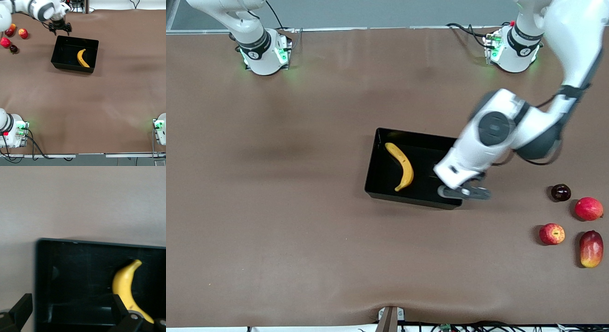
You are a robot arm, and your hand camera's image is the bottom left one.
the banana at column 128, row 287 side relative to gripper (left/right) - Right
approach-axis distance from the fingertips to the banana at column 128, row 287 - 5.3 in
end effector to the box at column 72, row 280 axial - 6.6 in
